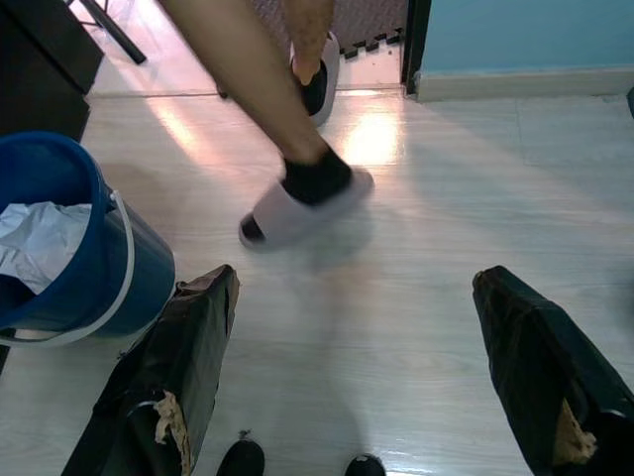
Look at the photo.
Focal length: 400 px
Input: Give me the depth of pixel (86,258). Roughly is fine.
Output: I'd say 48 cm.
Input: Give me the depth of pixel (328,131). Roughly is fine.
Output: I'd say 80 cm.
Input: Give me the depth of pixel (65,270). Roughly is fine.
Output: I'd say 47 cm.
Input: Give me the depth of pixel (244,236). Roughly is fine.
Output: I'd say 71 cm.
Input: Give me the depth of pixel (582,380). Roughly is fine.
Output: I'd say 6 cm.
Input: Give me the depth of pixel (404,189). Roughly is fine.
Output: I'd say 74 cm.
